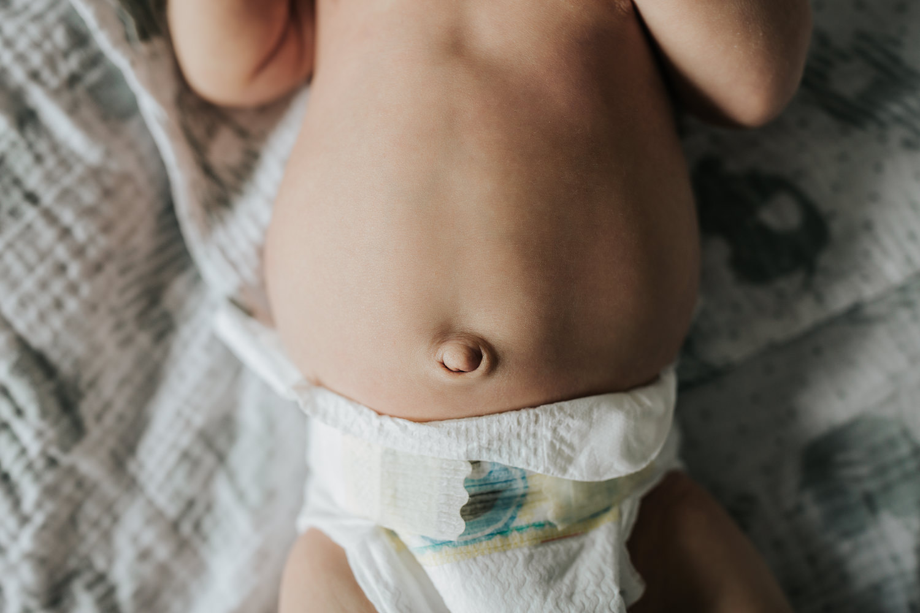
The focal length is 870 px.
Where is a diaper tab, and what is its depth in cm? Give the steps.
Location: (405, 490)
Opposite edges: (342, 466), (462, 508)
Size in pixels = √((462 − 342)² + (508 − 466)²) = 127 px
True size ≈ 4.6 cm
Depth = focal length × true size ÷ size in pixels = 870 × 4.6 ÷ 127 = 31.5 cm
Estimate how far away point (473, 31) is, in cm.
30.6
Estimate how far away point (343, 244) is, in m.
0.305
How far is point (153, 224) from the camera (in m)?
0.387
